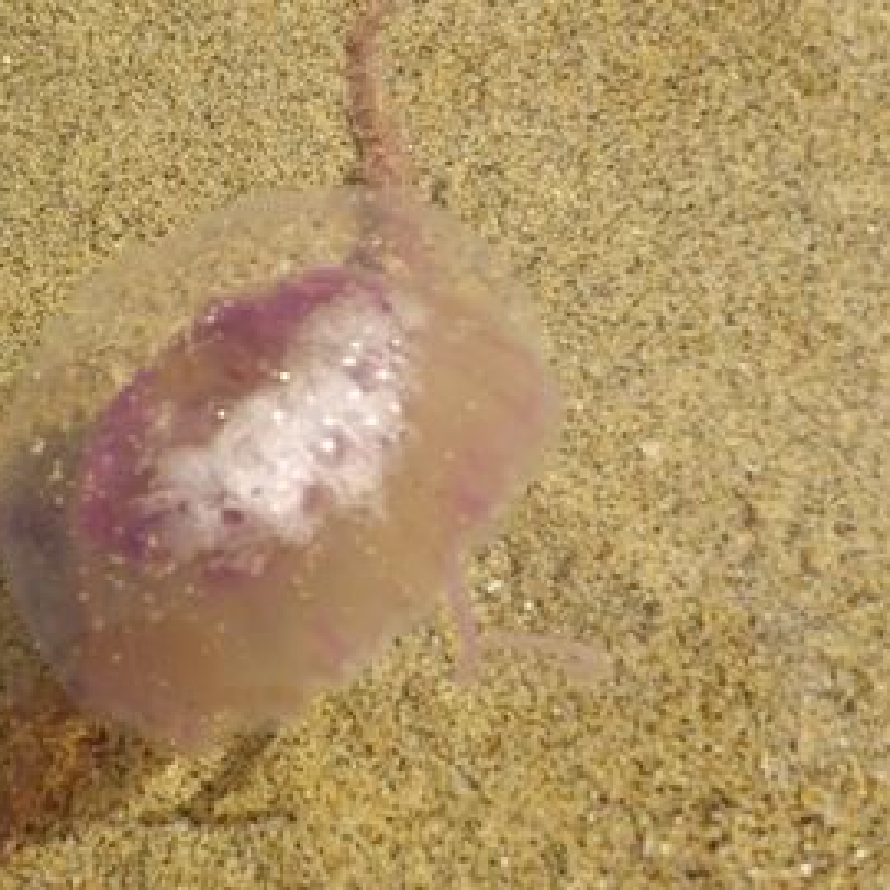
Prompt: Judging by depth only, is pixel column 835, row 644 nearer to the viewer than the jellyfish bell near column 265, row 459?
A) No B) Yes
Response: A

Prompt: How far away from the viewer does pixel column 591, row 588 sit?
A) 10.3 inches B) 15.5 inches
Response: A

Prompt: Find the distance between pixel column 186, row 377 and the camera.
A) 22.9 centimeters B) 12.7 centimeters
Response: A

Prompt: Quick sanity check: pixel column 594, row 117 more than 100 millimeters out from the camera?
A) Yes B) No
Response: A

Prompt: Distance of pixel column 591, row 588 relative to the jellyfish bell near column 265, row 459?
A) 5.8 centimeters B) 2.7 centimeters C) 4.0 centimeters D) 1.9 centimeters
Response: A

